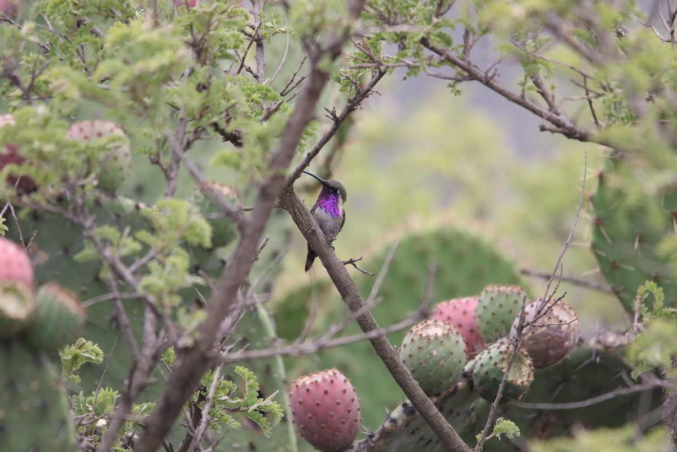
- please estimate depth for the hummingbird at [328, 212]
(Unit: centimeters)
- Estimated at 104.7 cm.
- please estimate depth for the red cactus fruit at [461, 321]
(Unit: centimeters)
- Estimated at 96.7 cm.
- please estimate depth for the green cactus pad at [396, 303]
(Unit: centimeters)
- Estimated at 128.4 cm.
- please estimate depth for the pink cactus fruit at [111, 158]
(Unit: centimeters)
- Estimated at 95.0 cm.
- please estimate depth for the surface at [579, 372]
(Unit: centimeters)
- Estimated at 96.6 cm.
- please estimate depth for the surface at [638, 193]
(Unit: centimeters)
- Estimated at 63.4 cm.
